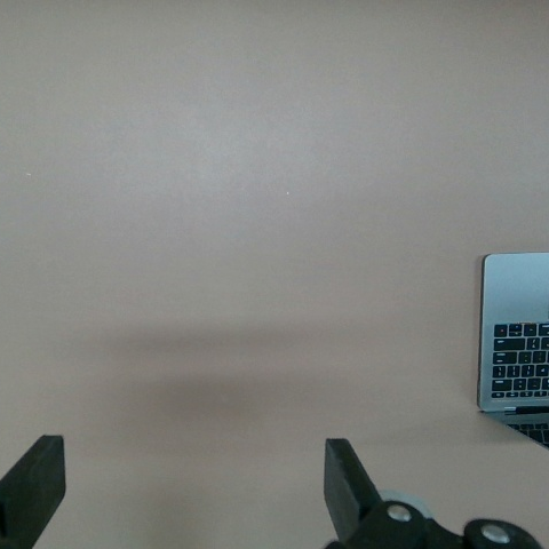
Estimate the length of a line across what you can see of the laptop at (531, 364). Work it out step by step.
True size: about 22.8 cm
Edge pixels: (531, 253), (531, 438)
Apparent size = 438 - 253 = 185 px
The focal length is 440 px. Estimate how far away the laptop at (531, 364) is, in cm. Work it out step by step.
Distance from the camera = focal length * true size / apparent size = 440 * 22.8 / 185 = 54.2 cm
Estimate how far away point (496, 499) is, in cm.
60.2
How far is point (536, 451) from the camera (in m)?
0.594
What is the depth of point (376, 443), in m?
0.595
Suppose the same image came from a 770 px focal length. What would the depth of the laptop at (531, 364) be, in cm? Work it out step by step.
Distance from the camera = focal length * true size / apparent size = 770 * 22.8 / 185 = 94.9 cm
